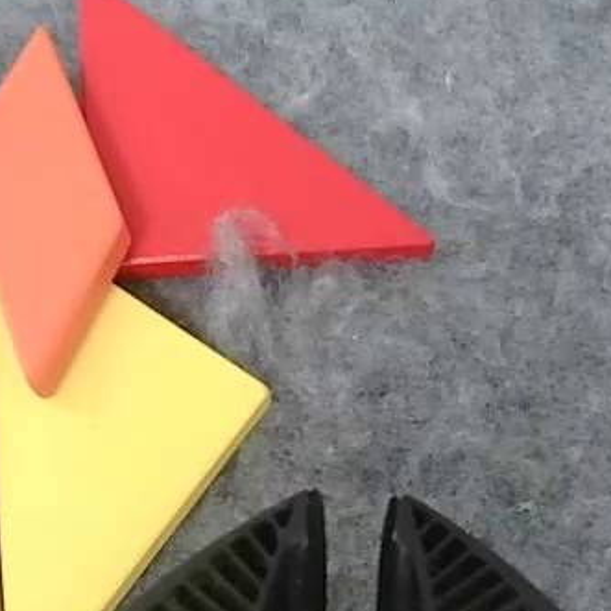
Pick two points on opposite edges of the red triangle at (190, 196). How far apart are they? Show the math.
True size ≈ 4.5 cm
Edges: (129, 276), (261, 105)
Size in the image = √((261 − 129)² + (276 − 105)²) = 216 px
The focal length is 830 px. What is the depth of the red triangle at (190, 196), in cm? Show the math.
Depth = focal length × true size ÷ size in the image = 830 × 4.5 ÷ 216 = 17.3 cm
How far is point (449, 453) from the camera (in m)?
0.17
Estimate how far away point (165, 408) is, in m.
0.15
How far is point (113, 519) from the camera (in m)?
0.14
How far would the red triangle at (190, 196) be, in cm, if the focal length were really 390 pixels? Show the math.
Depth = focal length × true size ÷ size in the image = 390 × 4.5 ÷ 216 = 8.1 cm
